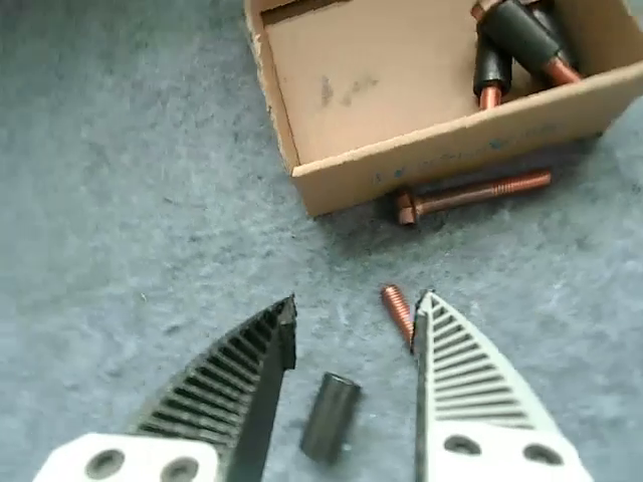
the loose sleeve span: 3 cm
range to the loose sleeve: 19 cm
